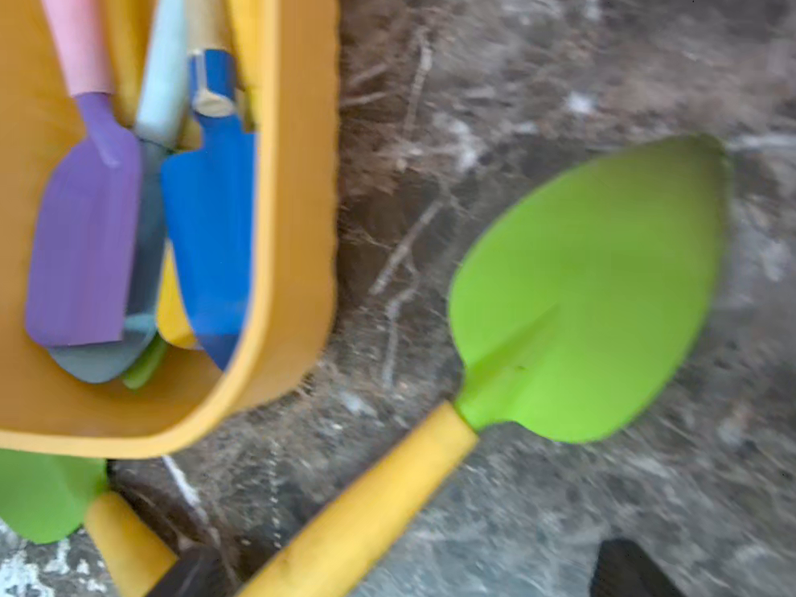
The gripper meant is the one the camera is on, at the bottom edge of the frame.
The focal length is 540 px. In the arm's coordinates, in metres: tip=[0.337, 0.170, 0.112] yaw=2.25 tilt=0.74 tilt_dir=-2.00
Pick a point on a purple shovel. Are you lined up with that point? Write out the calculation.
Purple shovel: at (86, 224)
Where the gripper would land if lowered vertically: (511, 484)
Error right in the image ≈ -0.174 m
Error up in the image ≈ 0.093 m
Image right, in the arm's axes = (cos(yaw), sin(yaw)) = (cos(2.25), sin(2.25)) = (-0.628, 0.778)
Image up, in the arm's axes = (-sin(yaw), cos(yaw)) = (-0.778, -0.628)
Move = error right × image right + error up × image up = -0.174 × (-0.628, 0.778) + 0.093 × (-0.778, -0.628) = (0.037, -0.194) m
New position = tip + move = (0.337, 0.170) + (0.037, -0.194) = (0.374, -0.024) m
Length of the move = √(0.037² + (-0.194)²) = 0.197 m
Lined up (within 0.02 m)? 0.197 ≥ 0.02, so no
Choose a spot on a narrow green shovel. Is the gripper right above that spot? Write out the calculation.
Narrow green shovel: at (584, 284)
Where the gripper would land if lowered vertically: (511, 484)
Error right in the image ≈ 0.027 m
Error up in the image ≈ 0.063 m
Image right, in the arm's axes = (cos(yaw), sin(yaw)) = (cos(2.25), sin(2.25)) = (-0.628, 0.778)
Image up, in the arm's axes = (-sin(yaw), cos(yaw)) = (-0.778, -0.628)
Move = error right × image right + error up × image up = 0.027 × (-0.628, 0.778) + 0.063 × (-0.778, -0.628) = (-0.066, -0.019) m
New position = tip + move = (0.337, 0.170) + (-0.066, -0.019) = (0.271, 0.151) m
Length of the move = √((-0.066)² + (-0.019)²) = 0.069 m
Lined up (within 0.02 m)? 0.069 ≥ 0.02, so no
